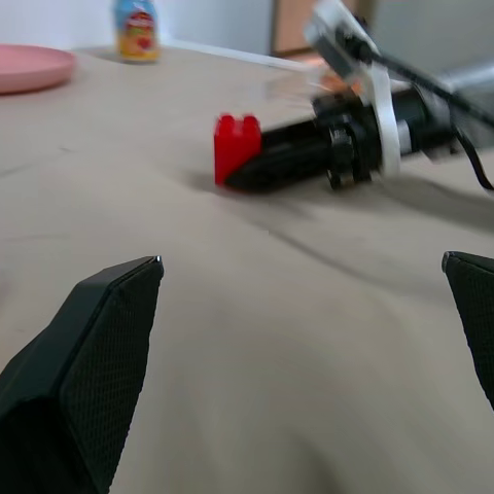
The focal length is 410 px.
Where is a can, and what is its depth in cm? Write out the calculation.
Pixel: (137, 29)
Endpoints: (117, 32), (157, 29)
Size in the image = sqrt((157 - 117)**2 + (32 - 29)**2) = 40 px
Actual size ~ 6.0 cm
Depth = focal length * actual size / size in the image = 410 * 6.0 / 40 = 61.5 cm
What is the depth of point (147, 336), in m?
0.090
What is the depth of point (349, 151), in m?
0.267
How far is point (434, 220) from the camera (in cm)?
27.8
